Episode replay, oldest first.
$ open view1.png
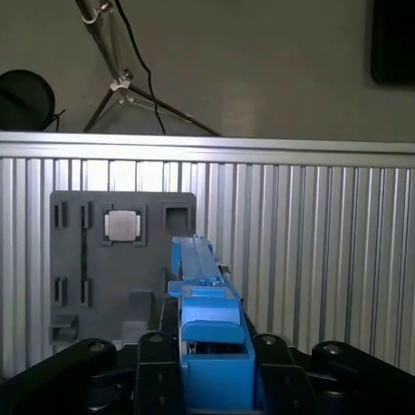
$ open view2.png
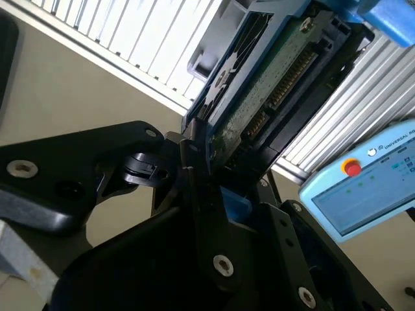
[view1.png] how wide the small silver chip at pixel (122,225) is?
5 cm.
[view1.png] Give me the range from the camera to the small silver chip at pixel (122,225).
50 cm.
